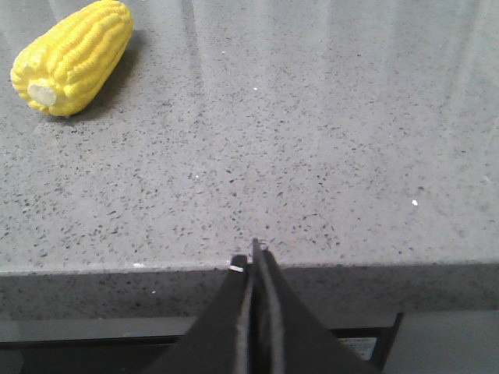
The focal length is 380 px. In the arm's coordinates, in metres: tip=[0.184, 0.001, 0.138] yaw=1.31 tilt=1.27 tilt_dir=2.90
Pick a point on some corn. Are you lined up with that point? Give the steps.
Corn: pixel (61, 70)
Going straight down, the gripper lands at: (264, 343)
Gap right in the image ≈ -0.117 m
Gap up in the image ≈ 0.160 m
Image right, in the arm's axes = (cos(yaw), sin(yaw)) = (cos(1.31), sin(1.31)) = (0.258, 0.966)
Image up, in the arm's axes = (-sin(yaw), cos(yaw)) = (-0.966, 0.258)
Move = gap right · image right + gap up · image up = -0.117 · (0.258, 0.966) + 0.160 · (-0.966, 0.258) = (-0.185, -0.072) m
Target = tip + move = (0.184, 0.001) + (-0.185, -0.072) = (-0.001, -0.071) m
Length of the move = √((-0.185)² + (-0.072)²) = 0.199 m
Lined up (within 0.02 m)? 0.199 ≥ 0.02, so no
